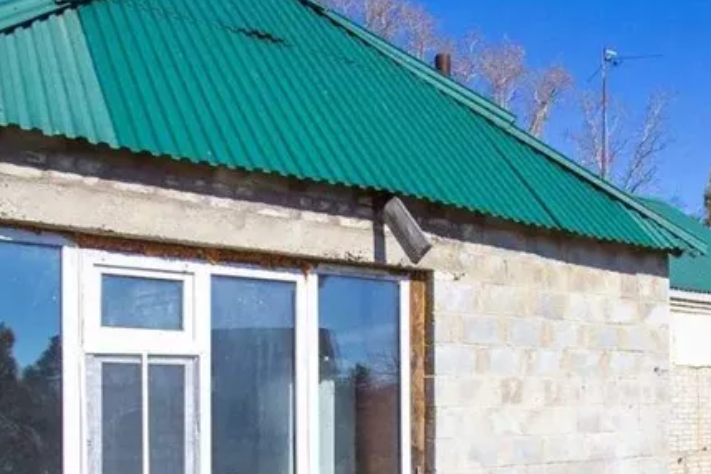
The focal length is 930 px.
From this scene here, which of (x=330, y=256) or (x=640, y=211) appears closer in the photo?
(x=330, y=256)

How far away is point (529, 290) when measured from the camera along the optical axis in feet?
23.0

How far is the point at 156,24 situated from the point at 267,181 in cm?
138

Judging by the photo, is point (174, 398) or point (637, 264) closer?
point (174, 398)

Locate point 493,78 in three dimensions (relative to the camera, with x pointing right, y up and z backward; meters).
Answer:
(4.53, 5.06, -31.04)

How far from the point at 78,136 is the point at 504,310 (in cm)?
326

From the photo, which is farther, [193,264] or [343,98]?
[343,98]

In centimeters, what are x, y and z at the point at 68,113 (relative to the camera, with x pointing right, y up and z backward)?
(-152, 64, -524)

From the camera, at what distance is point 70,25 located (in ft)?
19.5

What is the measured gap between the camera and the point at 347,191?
621 cm

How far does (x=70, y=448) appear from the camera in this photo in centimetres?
508

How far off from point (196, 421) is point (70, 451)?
2.44 feet

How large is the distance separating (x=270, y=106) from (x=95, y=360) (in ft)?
6.65

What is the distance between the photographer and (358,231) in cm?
624

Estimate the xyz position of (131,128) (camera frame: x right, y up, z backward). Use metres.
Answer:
(-1.22, 0.58, -5.38)

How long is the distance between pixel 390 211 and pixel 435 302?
0.73 meters

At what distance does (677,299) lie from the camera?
13.0 m

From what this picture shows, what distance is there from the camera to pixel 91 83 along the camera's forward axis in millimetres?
5565

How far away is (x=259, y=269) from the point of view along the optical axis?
5891 millimetres

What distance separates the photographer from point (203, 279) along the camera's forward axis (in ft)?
18.4

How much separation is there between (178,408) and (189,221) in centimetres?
109
